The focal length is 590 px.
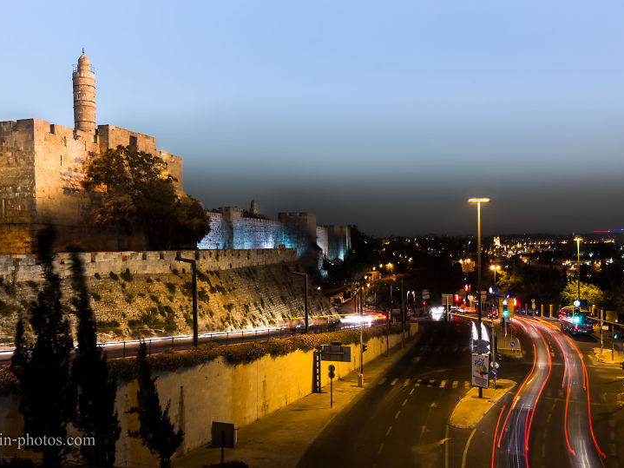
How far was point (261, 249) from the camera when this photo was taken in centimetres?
5351

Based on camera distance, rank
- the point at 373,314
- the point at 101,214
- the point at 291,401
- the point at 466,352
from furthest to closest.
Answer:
the point at 373,314 → the point at 466,352 → the point at 101,214 → the point at 291,401

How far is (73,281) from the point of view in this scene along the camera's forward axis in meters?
31.4

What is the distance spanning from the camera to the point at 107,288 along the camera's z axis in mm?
33533

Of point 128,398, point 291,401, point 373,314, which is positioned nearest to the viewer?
point 128,398

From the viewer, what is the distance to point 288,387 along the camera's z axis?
30884 mm

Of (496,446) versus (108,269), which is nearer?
(496,446)

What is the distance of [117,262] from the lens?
116 feet

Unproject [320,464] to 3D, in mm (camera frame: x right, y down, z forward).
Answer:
(309, 8213, 20970)

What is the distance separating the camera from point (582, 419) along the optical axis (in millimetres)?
27080

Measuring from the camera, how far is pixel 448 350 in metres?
49.3

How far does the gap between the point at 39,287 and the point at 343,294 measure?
171 ft

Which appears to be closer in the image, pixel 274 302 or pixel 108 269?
pixel 108 269

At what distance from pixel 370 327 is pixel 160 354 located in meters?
27.1

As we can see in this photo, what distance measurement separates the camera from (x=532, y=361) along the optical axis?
43365 mm

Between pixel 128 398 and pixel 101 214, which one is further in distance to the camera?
pixel 101 214

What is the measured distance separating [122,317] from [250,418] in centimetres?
1020

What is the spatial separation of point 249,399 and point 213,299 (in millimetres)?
15477

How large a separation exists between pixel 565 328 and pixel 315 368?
3724 cm

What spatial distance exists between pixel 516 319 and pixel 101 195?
55018 millimetres

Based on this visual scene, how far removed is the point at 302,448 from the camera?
75.4 feet

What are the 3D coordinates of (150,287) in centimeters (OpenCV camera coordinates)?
(-1000, 334, 3632)

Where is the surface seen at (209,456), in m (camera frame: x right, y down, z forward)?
(-3.79, 8.22, 21.71)
